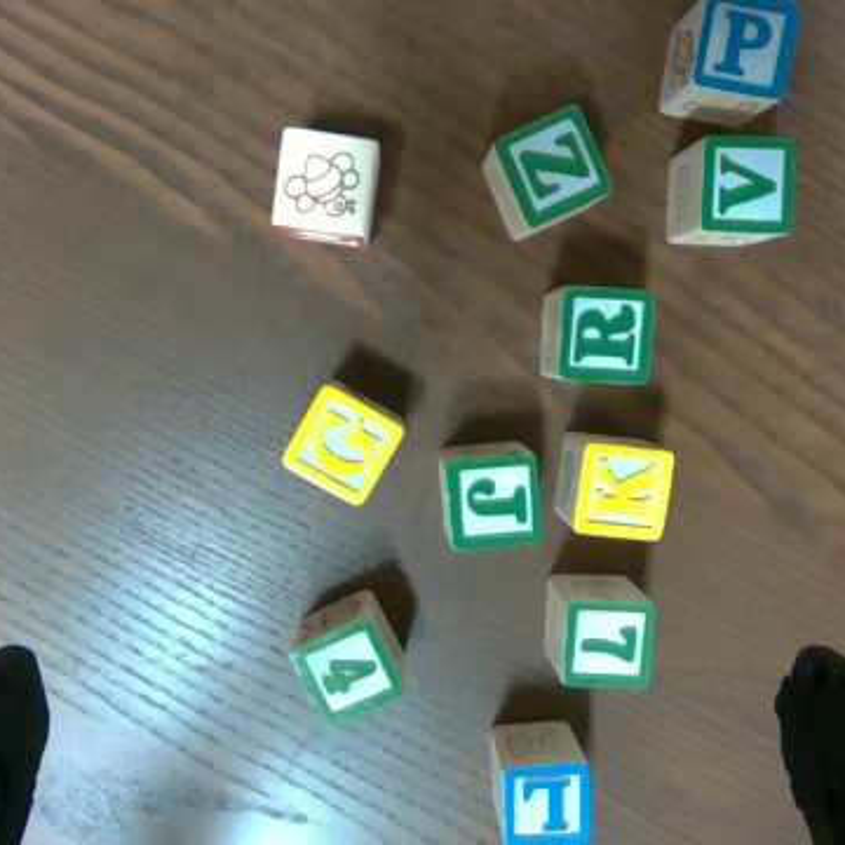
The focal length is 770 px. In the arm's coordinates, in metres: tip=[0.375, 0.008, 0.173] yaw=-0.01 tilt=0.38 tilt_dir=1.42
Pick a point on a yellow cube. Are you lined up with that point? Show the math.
Yellow cube: pixel (346, 437)
Going straight down, the gripper lands at: (377, 490)
Error right in the image: about -0.010 m
Error up in the image: about 0.017 m
Image right, in the arm's axes = (cos(yaw), sin(yaw)) = (cos(-0.01), sin(-0.01)) = (1.000, -0.010)
Image up, in the arm's axes = (-sin(yaw), cos(yaw)) = (0.010, 1.000)
Move = error right * image right + error up * image up = -0.010 * (1.000, -0.010) + 0.017 * (0.010, 1.000) = (-0.010, 0.017) m
Goal = tip + move = (0.375, 0.008) + (-0.010, 0.017) = (0.365, 0.025) m
Length of the move = sqrt((-0.010)^2 + 0.017^2) = 0.01972 m
Lined up (within 0.02 m)? 0.01972 < 0.02, so yes
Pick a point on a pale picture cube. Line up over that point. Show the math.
Pale picture cube: pixel (332, 163)
Going straight down, the gripper lands at: (377, 490)
Error right in the image: about -0.015 m
Error up in the image: about 0.103 m
Image right, in the arm's axes = (cos(yaw), sin(yaw)) = (cos(-0.01), sin(-0.01)) = (1.000, -0.010)
Image up, in the arm's axes = (-sin(yaw), cos(yaw)) = (0.010, 1.000)
Move = error right * image right + error up * image up = -0.015 * (1.000, -0.010) + 0.103 * (0.010, 1.000) = (-0.014, 0.103) m
Goal = tip + move = (0.375, 0.008) + (-0.014, 0.103) = (0.361, 0.111) m
Length of the move = sqrt((-0.014)^2 + 0.103^2) = 0.104 m
Already lined up (within 0.02 m)? 0.104 >= 0.02, so no
